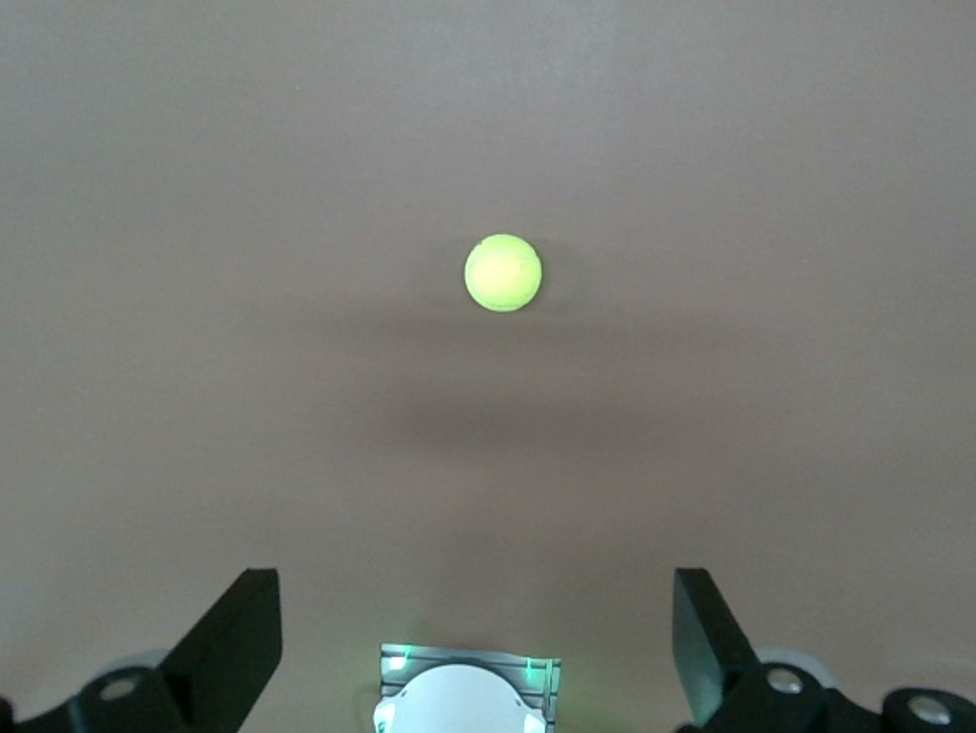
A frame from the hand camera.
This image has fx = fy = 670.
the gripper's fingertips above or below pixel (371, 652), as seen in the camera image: Above.
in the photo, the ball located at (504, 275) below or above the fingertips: Above.
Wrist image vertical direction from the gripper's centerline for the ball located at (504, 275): Up.
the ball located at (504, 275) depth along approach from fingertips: 40.0 centimetres.
